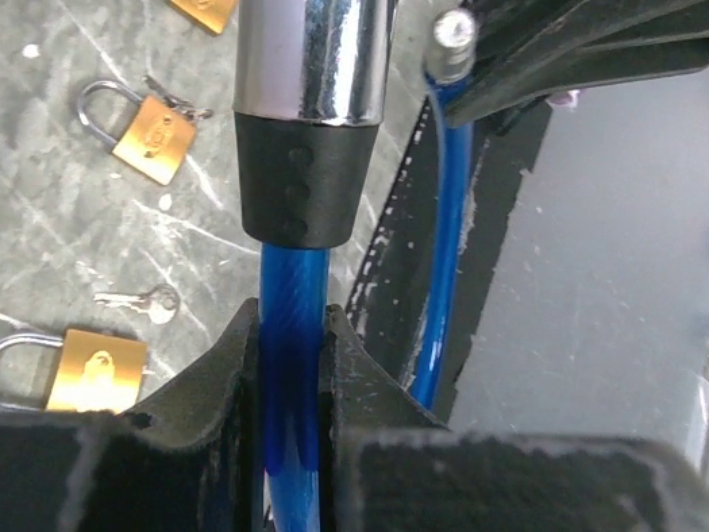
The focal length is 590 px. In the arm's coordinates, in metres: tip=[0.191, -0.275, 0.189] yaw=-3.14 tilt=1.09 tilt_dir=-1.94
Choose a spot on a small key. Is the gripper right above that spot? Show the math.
Small key: at (160, 301)
Going straight down, the gripper lands at: (117, 300)
Offset right in the image ≈ 0.022 m
Offset up in the image ≈ 0.000 m
Image right, in the arm's axes = (cos(yaw), sin(yaw)) = (cos(-3.14), sin(-3.14)) = (-1.000, -0.002)
Image up, in the arm's axes = (-sin(yaw), cos(yaw)) = (0.002, -1.000)
Move = offset right × image right + offset up × image up = 0.022 × (-1.000, -0.002) + 0.000 × (0.002, -1.000) = (-0.022, 0.000) m
New position = tip + move = (0.191, -0.275) + (-0.022, 0.000) = (0.169, -0.275) m
Distance to move = √((-0.022)² + 0.000²) = 0.022 m
Lined up (within 0.02 m)? 0.022 ≥ 0.02, so no
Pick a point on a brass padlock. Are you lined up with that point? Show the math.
Brass padlock: at (151, 146)
Going straight down, the gripper lands at: (117, 300)
Offset right in the image ≈ 0.010 m
Offset up in the image ≈ 0.078 m
Image right, in the arm's axes = (cos(yaw), sin(yaw)) = (cos(-3.14), sin(-3.14)) = (-1.000, -0.002)
Image up, in the arm's axes = (-sin(yaw), cos(yaw)) = (0.002, -1.000)
Move = offset right × image right + offset up × image up = 0.010 × (-1.000, -0.002) + 0.078 × (0.002, -1.000) = (-0.010, -0.078) m
New position = tip + move = (0.191, -0.275) + (-0.010, -0.078) = (0.181, -0.353) m
Distance to move = √((-0.010)² + (-0.078)²) = 0.079 m
Lined up (within 0.02 m)? 0.079 ≥ 0.02, so no
